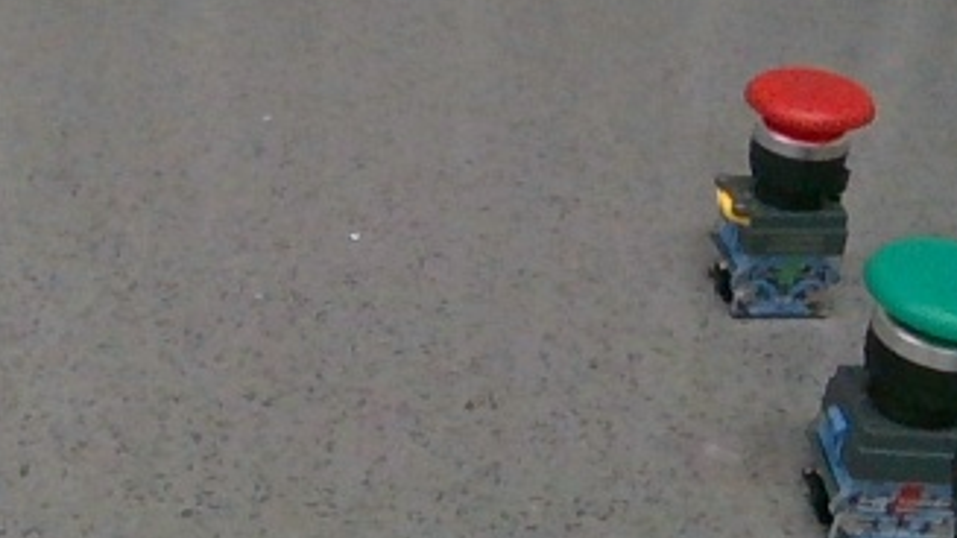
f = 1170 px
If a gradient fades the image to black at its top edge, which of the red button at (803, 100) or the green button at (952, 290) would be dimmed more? the red button
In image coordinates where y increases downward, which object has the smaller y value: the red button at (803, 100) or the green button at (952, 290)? the red button
